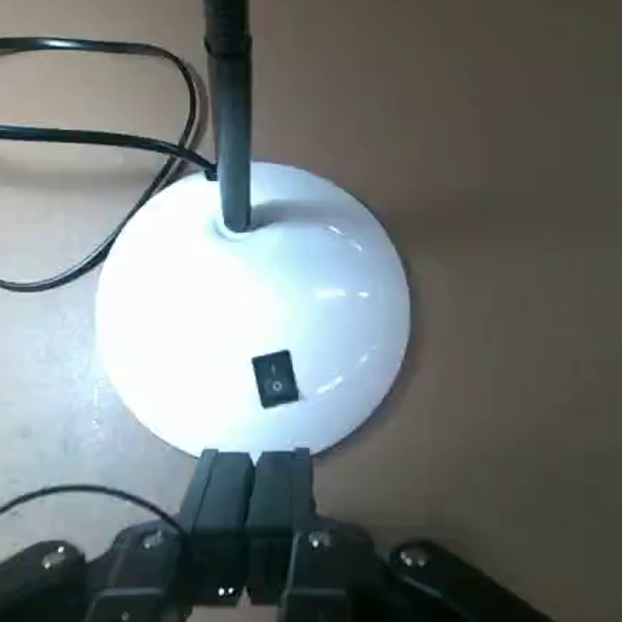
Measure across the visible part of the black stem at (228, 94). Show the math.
Actual size ≈ 1.0 cm
Endpoints: (213, 96), (252, 92)
Size in pixels = √((252 - 213)² + (96 - 92)²) = 39 px
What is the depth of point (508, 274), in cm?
26.6
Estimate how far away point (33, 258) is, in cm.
25.6
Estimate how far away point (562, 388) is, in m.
0.252
